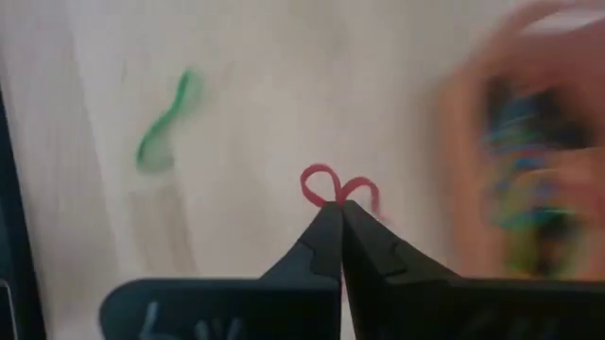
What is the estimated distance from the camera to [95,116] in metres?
0.200

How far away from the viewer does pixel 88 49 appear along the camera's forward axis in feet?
0.668

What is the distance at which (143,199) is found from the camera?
20.0 cm

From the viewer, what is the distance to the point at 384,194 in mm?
226

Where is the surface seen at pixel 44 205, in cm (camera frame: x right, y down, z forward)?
(-16.1, 2.3, 19.1)

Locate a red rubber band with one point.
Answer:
(327, 184)

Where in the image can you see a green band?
(165,123)

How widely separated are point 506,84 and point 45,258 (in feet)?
1.113

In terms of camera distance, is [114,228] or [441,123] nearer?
[114,228]

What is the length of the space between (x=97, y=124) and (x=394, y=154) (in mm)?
207

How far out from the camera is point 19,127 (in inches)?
7.61

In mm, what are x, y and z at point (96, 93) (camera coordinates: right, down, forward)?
(-135, -50, 202)

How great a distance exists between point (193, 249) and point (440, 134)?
200 millimetres

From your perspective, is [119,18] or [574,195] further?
[574,195]

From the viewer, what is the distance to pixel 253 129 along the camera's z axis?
0.708 feet

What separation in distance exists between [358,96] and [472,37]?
11.4cm

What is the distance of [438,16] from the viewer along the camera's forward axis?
248 mm

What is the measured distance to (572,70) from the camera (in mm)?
237
